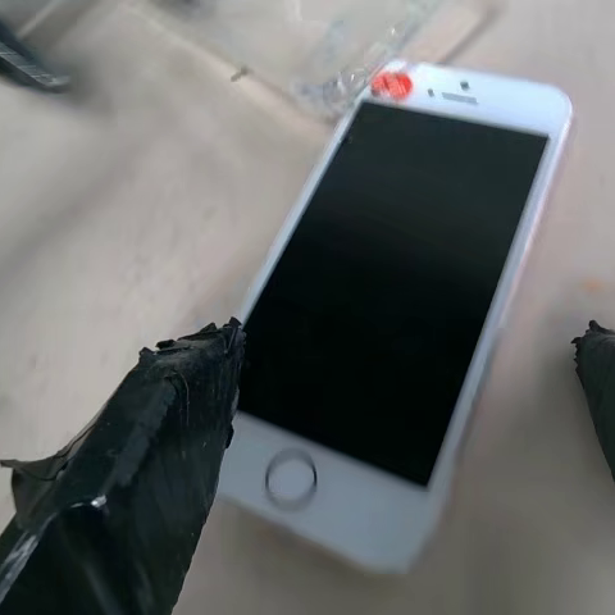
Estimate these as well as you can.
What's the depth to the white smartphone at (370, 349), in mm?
103 millimeters, roughly.
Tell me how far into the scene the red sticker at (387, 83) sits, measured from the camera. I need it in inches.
Maybe 5.3 inches.
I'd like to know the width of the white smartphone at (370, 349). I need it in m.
Probably around 0.054 meters.
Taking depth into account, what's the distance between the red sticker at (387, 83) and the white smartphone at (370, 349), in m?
The distance is about 0.075 meters.
